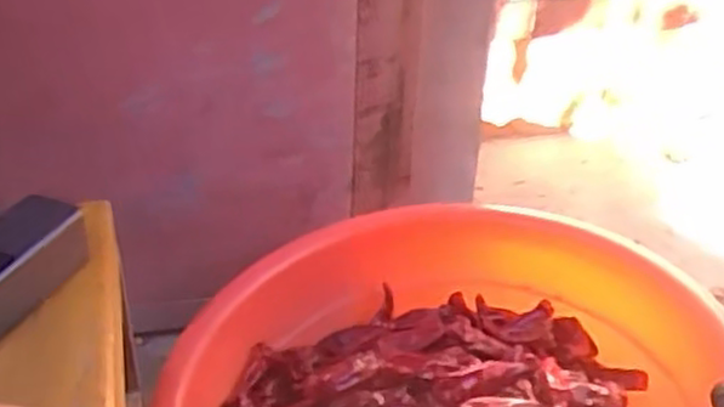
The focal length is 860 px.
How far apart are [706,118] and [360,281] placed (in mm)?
917

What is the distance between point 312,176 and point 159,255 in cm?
23.3

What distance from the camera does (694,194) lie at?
62.61 inches

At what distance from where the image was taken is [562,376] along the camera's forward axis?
867 millimetres

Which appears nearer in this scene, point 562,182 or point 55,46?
point 55,46

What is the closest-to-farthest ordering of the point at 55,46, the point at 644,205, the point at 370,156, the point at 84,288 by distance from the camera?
the point at 84,288 → the point at 55,46 → the point at 370,156 → the point at 644,205

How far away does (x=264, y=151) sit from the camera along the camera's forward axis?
107.1 cm

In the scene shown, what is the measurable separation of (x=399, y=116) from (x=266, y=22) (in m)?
0.232

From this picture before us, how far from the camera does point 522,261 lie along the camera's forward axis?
40.30 inches

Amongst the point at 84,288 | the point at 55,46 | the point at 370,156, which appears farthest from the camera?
the point at 370,156

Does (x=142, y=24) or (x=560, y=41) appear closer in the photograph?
(x=142, y=24)

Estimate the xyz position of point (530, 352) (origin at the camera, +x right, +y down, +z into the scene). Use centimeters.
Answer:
(18.1, 16.0, 92.0)

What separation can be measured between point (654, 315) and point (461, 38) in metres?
0.460

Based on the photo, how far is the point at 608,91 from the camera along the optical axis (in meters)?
1.555

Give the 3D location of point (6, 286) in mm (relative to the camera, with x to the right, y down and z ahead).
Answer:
(-244, 57, 591)

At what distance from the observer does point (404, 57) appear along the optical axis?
40.27 inches

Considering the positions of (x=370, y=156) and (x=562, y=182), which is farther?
(x=562, y=182)

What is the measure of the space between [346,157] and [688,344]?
0.458 meters

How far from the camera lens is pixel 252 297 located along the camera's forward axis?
95.5 cm

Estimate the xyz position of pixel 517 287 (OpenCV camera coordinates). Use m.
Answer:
(0.187, 0.101, 1.037)

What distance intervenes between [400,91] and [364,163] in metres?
0.113

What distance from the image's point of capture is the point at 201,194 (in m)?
1.096

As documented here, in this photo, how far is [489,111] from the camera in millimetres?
1505
